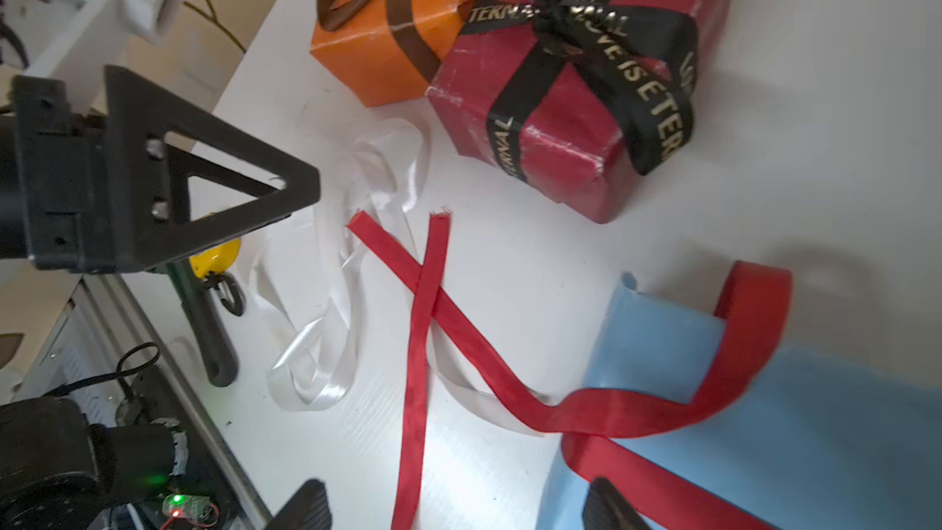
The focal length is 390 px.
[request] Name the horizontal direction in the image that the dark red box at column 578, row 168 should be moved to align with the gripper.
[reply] Left
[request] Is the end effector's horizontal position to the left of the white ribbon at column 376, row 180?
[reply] No
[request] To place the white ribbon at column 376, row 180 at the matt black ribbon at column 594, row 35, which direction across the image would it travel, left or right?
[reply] Right
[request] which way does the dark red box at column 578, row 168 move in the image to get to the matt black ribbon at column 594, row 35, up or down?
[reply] Up
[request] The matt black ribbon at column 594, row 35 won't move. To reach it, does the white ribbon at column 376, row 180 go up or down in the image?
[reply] Up
